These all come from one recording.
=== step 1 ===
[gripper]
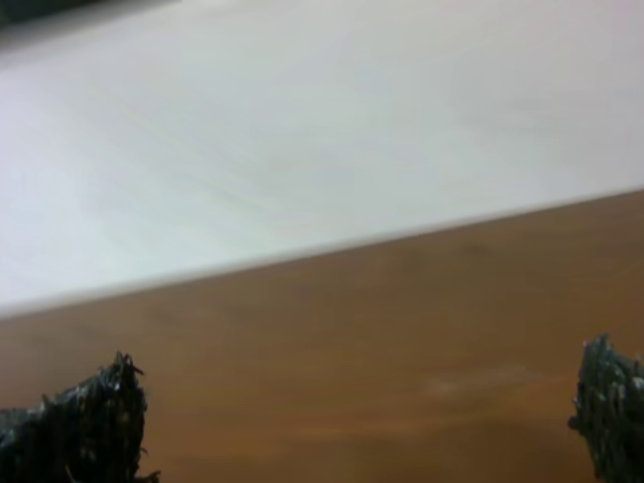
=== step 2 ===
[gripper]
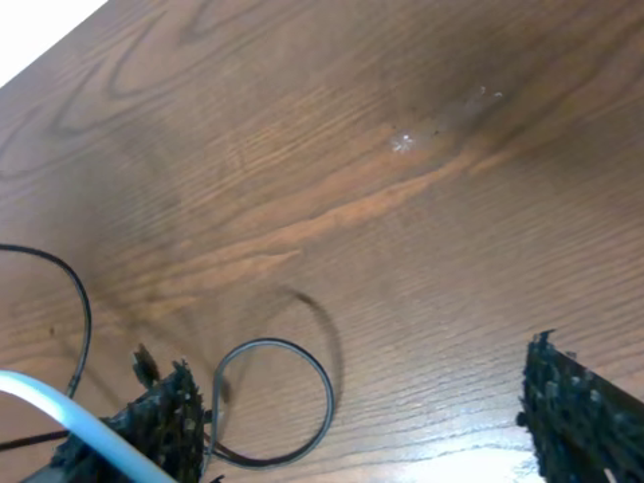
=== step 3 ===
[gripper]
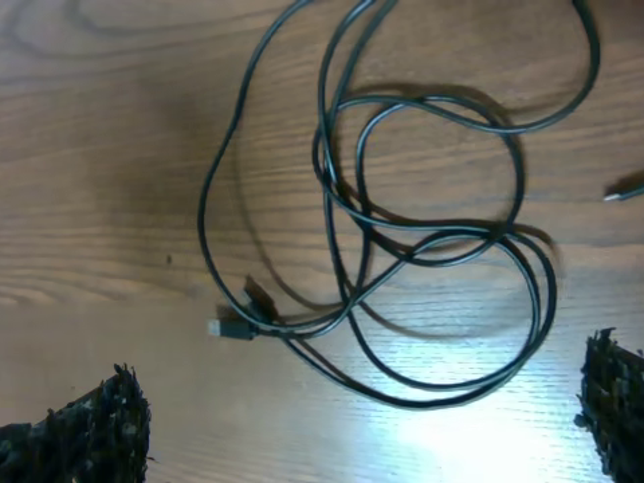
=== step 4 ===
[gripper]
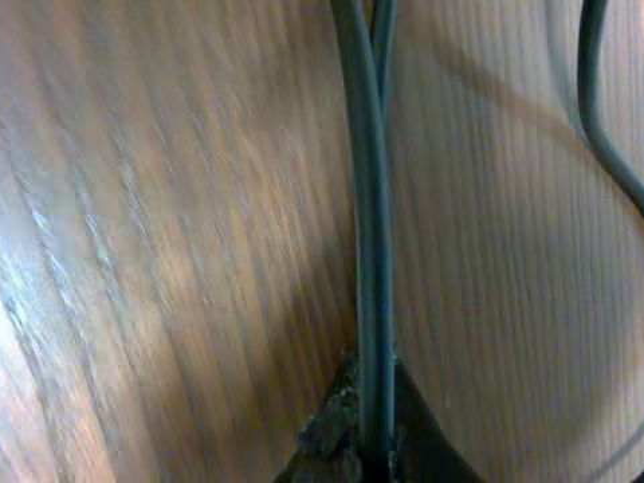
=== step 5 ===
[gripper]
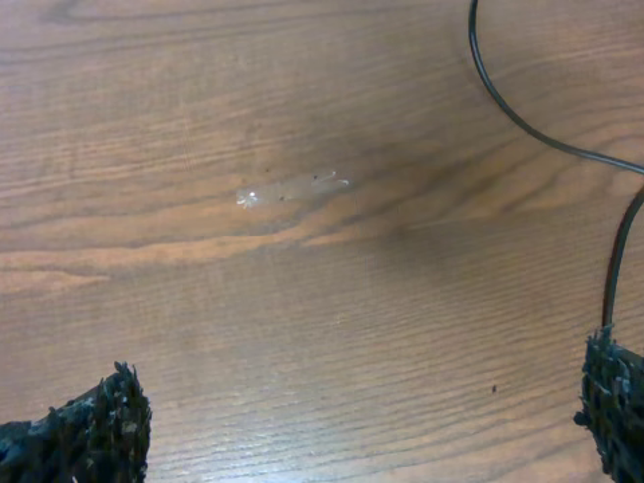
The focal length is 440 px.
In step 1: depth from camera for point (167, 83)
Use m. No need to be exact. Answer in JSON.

{"answer_m": 0.58}

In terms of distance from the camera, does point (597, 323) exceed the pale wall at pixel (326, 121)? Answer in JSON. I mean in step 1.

{"answer": false}

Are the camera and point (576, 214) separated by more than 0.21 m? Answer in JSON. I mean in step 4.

{"answer": false}

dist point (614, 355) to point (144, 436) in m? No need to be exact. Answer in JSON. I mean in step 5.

{"answer_m": 0.10}

